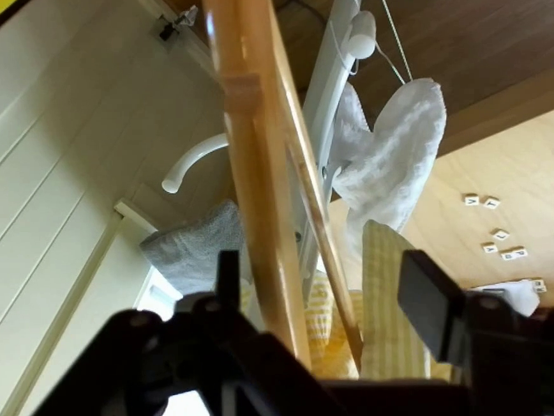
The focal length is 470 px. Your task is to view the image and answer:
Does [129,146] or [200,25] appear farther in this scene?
[200,25]

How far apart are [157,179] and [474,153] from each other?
0.742m

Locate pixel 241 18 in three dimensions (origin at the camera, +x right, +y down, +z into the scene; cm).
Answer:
(-0.9, -4.8, 12.0)

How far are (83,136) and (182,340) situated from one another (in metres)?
1.037

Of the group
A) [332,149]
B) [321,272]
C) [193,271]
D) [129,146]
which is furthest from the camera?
[129,146]

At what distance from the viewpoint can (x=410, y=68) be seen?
140.8 centimetres

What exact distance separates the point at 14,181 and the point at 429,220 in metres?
0.774

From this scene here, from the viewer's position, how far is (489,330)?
0.367 ft

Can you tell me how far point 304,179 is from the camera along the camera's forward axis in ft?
0.634

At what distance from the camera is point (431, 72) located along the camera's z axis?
1.406 metres

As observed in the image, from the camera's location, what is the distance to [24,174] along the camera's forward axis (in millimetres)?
901

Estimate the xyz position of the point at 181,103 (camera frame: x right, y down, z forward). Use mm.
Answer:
(-274, -296, 1326)

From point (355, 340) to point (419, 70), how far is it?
1259mm

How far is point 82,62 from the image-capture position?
1.116m

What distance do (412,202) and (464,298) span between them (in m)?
0.380

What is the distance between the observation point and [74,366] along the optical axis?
9.5 centimetres

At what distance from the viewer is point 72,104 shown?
3.440 feet

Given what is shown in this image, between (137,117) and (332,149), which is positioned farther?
(137,117)

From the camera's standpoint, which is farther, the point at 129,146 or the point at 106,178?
the point at 129,146

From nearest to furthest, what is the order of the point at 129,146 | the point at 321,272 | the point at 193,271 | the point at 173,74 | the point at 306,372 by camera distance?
the point at 306,372, the point at 321,272, the point at 193,271, the point at 129,146, the point at 173,74

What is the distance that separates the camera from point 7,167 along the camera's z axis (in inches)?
34.58

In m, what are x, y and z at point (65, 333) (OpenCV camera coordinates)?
(-0.396, 0.236, 0.842)

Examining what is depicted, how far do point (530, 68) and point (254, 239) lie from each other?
4.694ft
